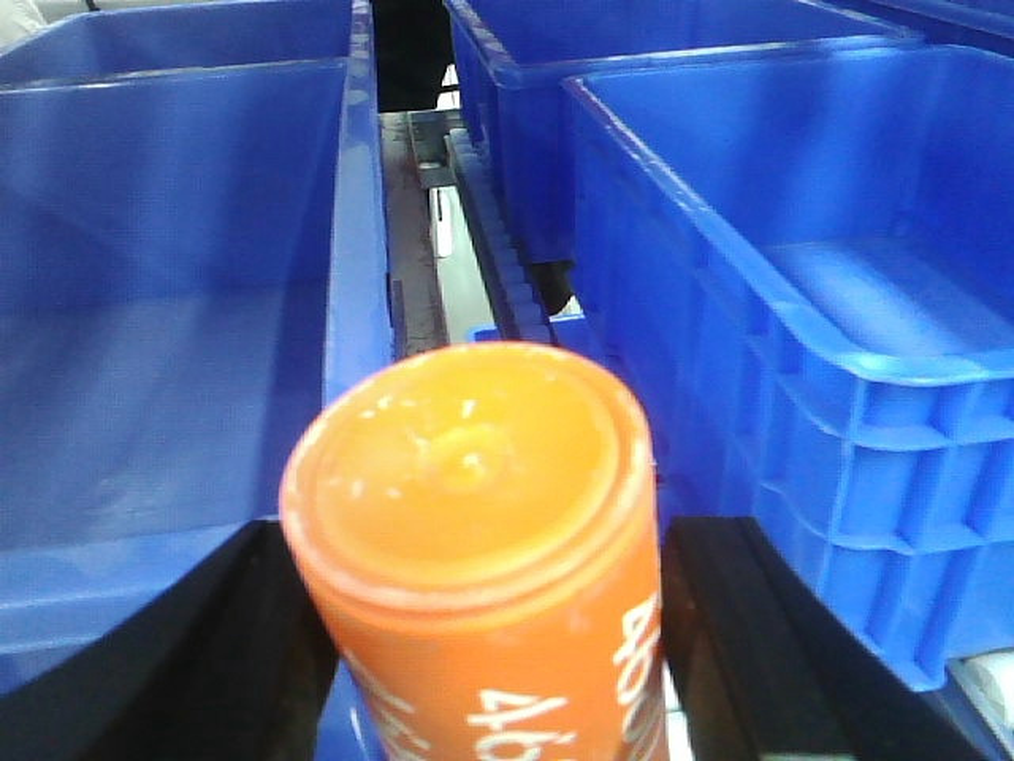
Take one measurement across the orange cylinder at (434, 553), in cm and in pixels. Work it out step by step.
True size ≈ 4.2 cm
Endpoints: (294, 556), (658, 549)
Size in the image = sqrt((658 - 294)^2 + (556 - 549)^2) = 364 px
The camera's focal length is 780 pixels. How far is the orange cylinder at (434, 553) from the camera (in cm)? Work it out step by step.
Distance from the camera = focal length * true size / size in the image = 780 * 4.2 / 364 = 9.0 cm
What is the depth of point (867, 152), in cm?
64.2
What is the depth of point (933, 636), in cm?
30.2
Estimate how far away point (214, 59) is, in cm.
85.8
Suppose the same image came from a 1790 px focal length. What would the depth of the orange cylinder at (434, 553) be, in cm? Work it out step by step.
Distance from the camera = focal length * true size / size in the image = 1790 * 4.2 / 364 = 20.7 cm
